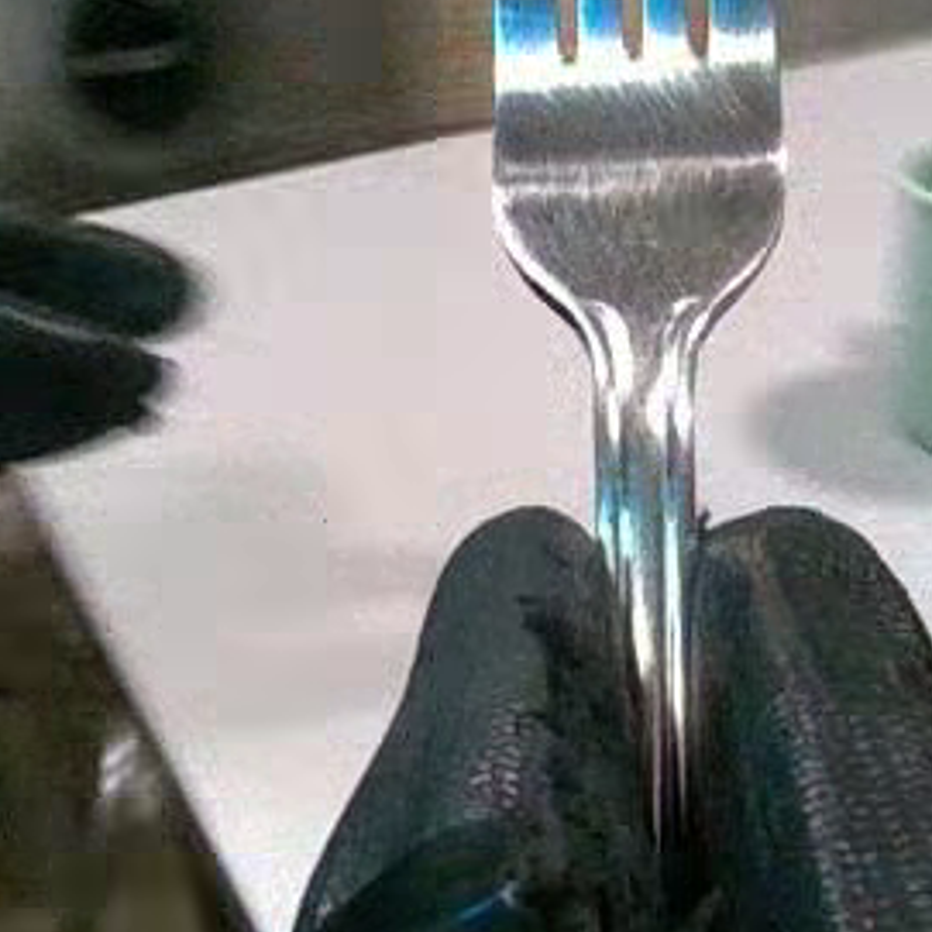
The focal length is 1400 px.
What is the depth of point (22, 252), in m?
0.241
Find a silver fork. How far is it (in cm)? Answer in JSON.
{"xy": [634, 159], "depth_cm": 11.4}
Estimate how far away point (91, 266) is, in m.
0.248
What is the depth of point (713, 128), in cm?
11.7
